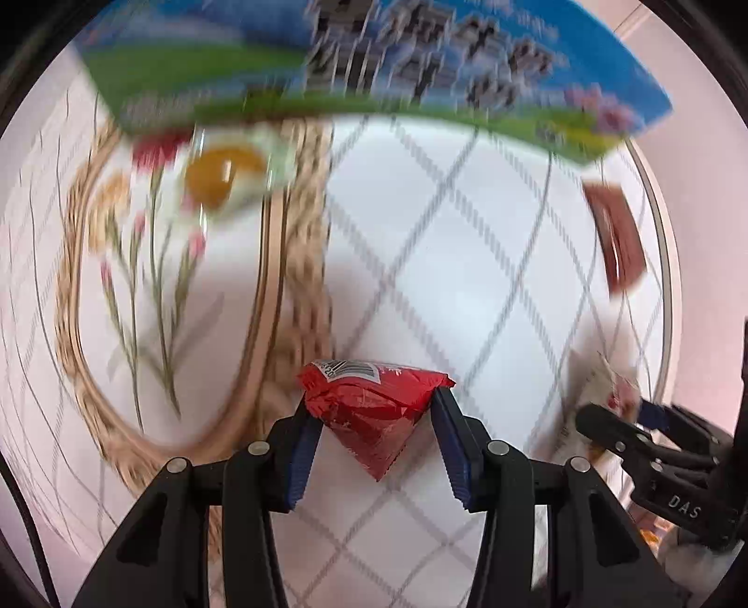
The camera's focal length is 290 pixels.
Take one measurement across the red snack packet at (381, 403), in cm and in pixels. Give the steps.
Real span: about 4.3 cm
Edges: (326, 360), (413, 428)
Span in the image = sqrt((413 - 326)^2 + (428 - 360)^2) = 110 px
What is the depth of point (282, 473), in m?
0.066
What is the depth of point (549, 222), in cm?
16.2
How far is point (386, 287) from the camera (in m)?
0.144
